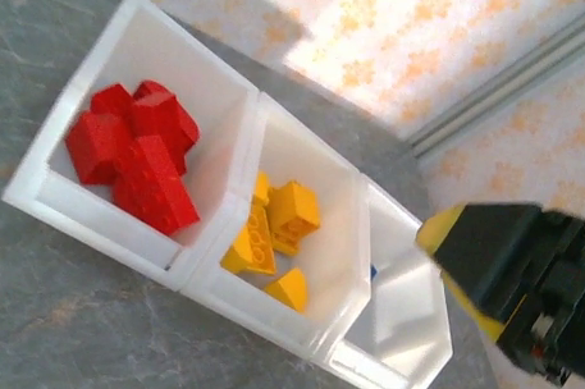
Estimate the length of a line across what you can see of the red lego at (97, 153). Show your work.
Physical size: about 4.7 cm
Edges: (97, 114), (97, 183)
Apparent size = 183 - 114 = 69 px
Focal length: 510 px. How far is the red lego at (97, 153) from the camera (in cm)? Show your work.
Depth = focal length * physical size / apparent size = 510 * 4.7 / 69 = 34.7 cm
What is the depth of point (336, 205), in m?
0.457
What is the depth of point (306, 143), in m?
0.437
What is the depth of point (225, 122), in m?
0.403
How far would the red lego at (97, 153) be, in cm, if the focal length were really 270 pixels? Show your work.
Depth = focal length * physical size / apparent size = 270 * 4.7 / 69 = 18.4 cm
